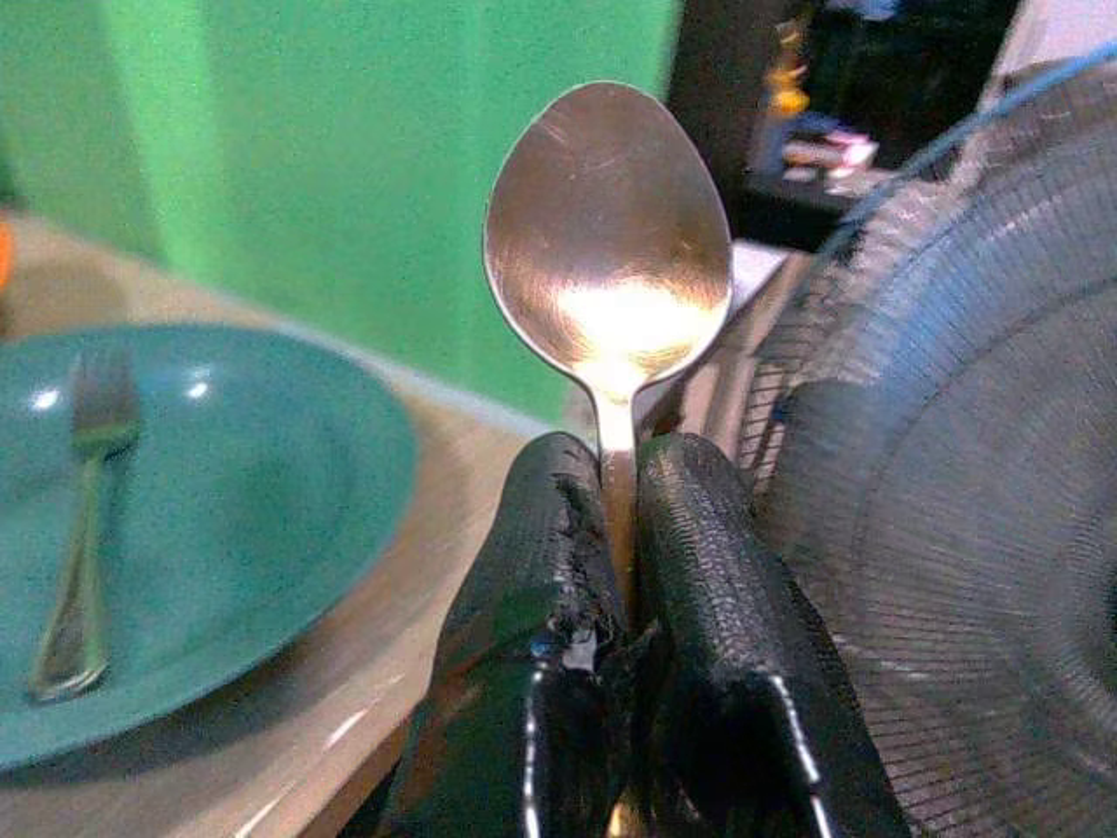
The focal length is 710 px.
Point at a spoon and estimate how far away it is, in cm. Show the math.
Position in the image: (608, 236)
Edges: (546, 362), (732, 281)
Span in pixels = sqrt((732 - 546)^2 + (362 - 281)^2) = 203 px
Real span ≈ 3.6 cm
Depth = focal length * real span / span in pixels = 710 * 3.6 / 203 = 12.6 cm
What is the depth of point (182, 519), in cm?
26.1
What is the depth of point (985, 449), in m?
0.29
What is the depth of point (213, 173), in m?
0.38
